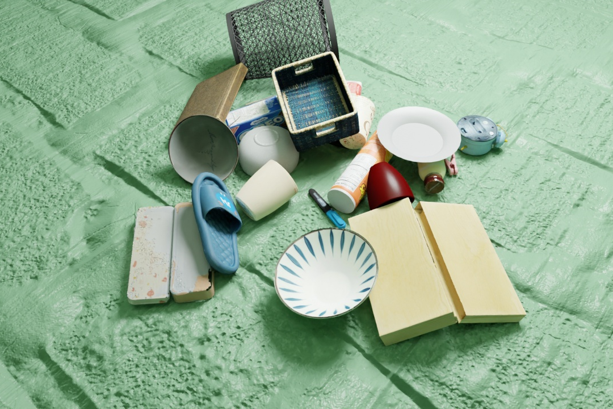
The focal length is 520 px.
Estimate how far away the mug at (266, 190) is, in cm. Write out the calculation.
Edge pixels: (244, 211), (288, 172)
Physical span across the line of sight ≈ 11.7 cm
Span in the image = √((288 − 244)² + (211 − 172)²) = 59 px
Depth = focal length × physical span ÷ span in the image = 520 × 11.7 ÷ 59 = 103.1 cm
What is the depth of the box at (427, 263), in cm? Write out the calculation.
Edge pixels: (406, 198), (440, 328)
Physical span across the line of sight ≈ 23.8 cm
Span in the image = √((440 − 406)² + (328 − 198)²) = 134 px
Depth = focal length × physical span ÷ span in the image = 520 × 23.8 ÷ 134 = 92.4 cm
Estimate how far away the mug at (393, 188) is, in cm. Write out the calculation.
Edge pixels: (368, 201), (412, 193)
Physical span across the line of sight ≈ 9.0 cm
Span in the image = √((412 − 368)² + (201 − 193)²) = 45 px
Depth = focal length × physical span ÷ span in the image = 520 × 9.0 ÷ 45 = 104.0 cm
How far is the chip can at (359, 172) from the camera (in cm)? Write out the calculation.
Edge pixels: (382, 145), (335, 208)
Physical span across the line of sight ≈ 16.3 cm
Span in the image = √((382 − 335)² + (208 − 145)²) = 79 px
Depth = focal length × physical span ÷ span in the image = 520 × 16.3 ÷ 79 = 107.3 cm
